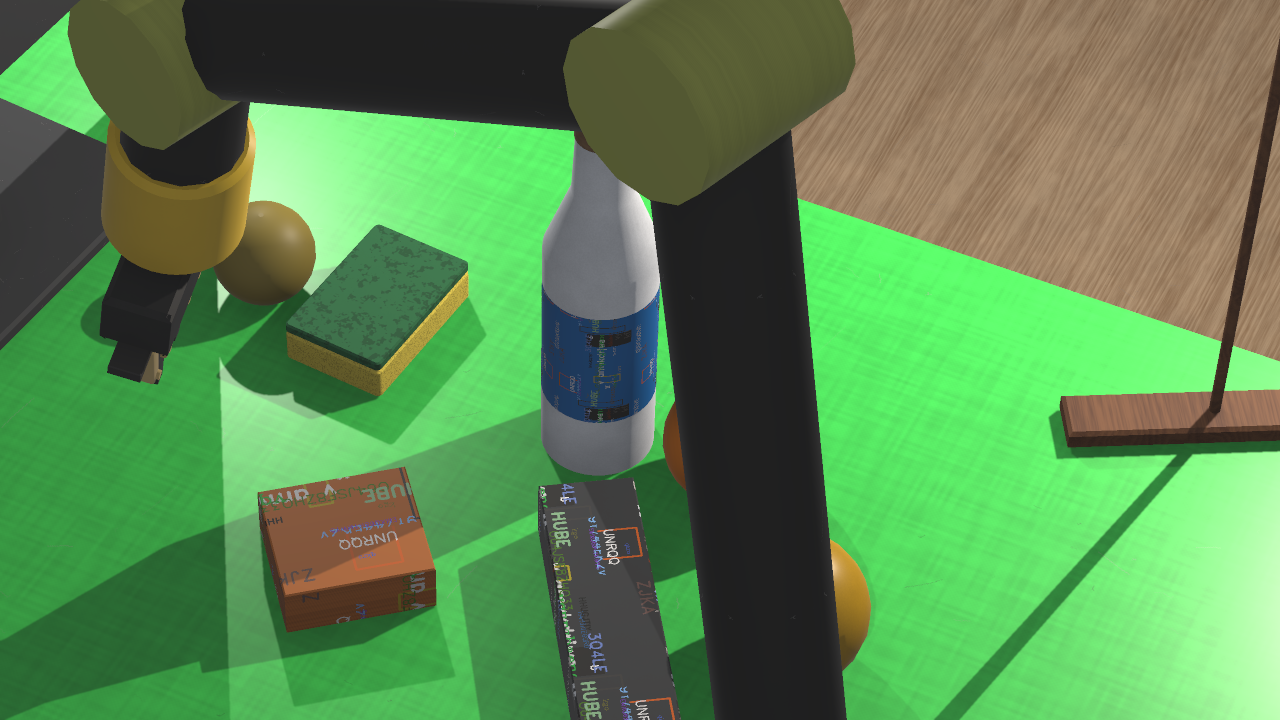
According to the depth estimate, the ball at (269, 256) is 2.02 m from the camera.
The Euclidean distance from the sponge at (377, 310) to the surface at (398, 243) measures 0.05 m.
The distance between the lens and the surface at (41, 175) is 2.11 m.
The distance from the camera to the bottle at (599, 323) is 1.89 m.
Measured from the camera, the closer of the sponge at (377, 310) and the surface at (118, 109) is the surface at (118, 109).
